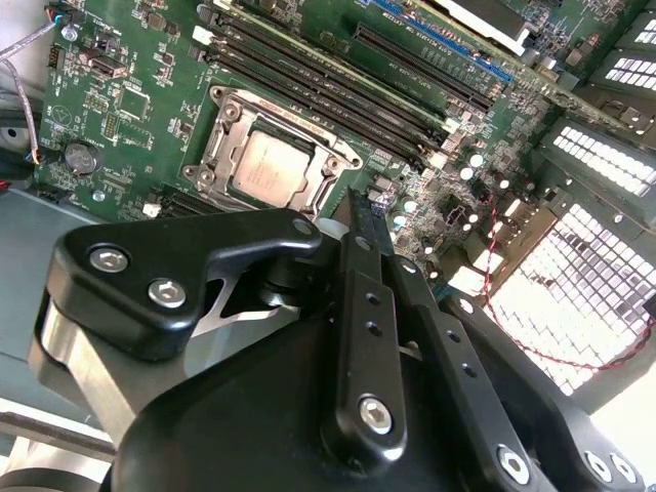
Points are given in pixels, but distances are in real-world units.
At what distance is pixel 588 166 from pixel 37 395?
0.278 metres

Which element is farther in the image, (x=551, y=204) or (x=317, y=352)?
(x=551, y=204)

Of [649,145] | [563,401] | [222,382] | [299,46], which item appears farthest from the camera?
[299,46]

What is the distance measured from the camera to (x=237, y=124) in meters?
0.246

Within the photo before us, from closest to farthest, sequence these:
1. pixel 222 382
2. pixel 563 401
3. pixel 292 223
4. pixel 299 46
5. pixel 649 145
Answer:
1. pixel 222 382
2. pixel 563 401
3. pixel 292 223
4. pixel 649 145
5. pixel 299 46

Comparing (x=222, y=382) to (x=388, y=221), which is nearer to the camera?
(x=222, y=382)

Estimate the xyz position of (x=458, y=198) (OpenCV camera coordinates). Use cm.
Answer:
(8.9, -3.0, 27.2)

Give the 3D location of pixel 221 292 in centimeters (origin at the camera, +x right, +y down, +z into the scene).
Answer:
(-2.5, 1.2, 9.6)

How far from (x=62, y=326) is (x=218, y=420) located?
37 mm

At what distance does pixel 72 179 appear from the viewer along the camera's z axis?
276 millimetres

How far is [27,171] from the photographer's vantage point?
0.909 ft

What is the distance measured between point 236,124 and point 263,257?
0.168 metres

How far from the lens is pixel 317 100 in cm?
24.2

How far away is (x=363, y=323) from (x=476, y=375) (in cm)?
2.5

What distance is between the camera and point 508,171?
26.3cm

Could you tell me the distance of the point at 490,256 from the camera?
0.262 m

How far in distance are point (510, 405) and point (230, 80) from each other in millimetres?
223

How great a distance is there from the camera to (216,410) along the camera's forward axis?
0.060 m

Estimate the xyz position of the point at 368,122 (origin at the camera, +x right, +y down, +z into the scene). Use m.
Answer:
(0.025, -0.074, 0.247)

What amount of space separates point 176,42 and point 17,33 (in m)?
0.103

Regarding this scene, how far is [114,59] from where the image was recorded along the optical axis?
0.775 feet

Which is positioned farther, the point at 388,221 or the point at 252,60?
the point at 388,221

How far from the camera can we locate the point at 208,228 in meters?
0.095
